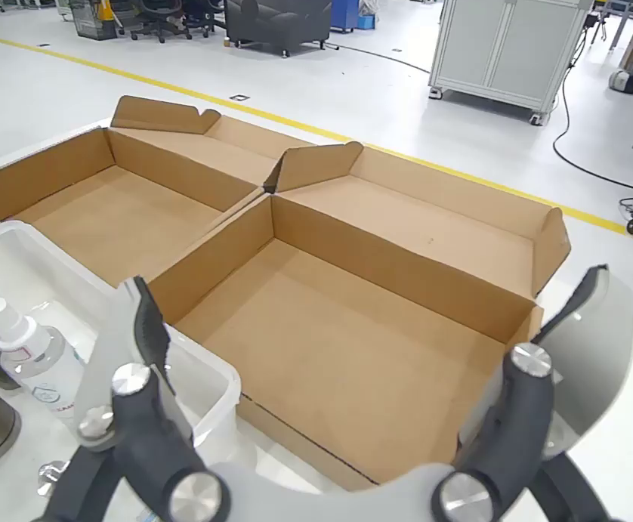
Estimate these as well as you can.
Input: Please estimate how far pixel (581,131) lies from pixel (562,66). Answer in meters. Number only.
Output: 0.498
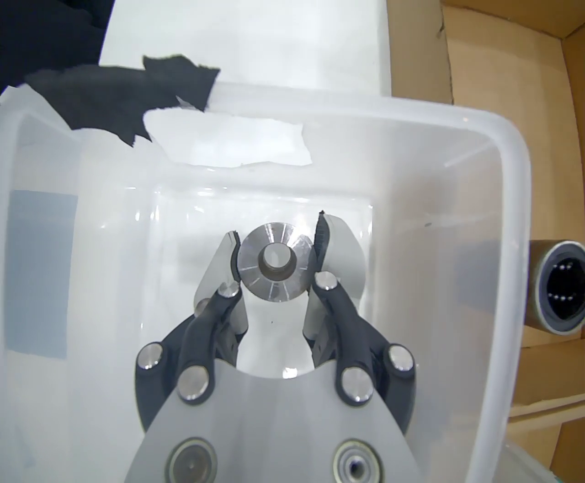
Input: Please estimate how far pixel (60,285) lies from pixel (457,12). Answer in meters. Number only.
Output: 0.408
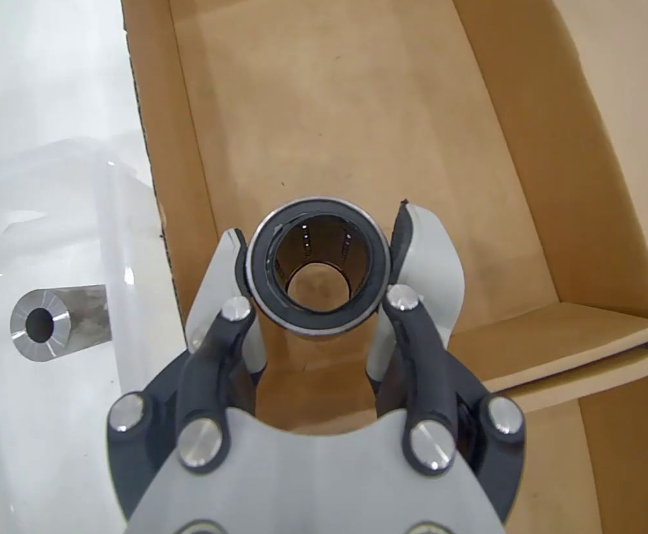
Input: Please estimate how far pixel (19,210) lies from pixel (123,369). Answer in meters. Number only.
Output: 0.117
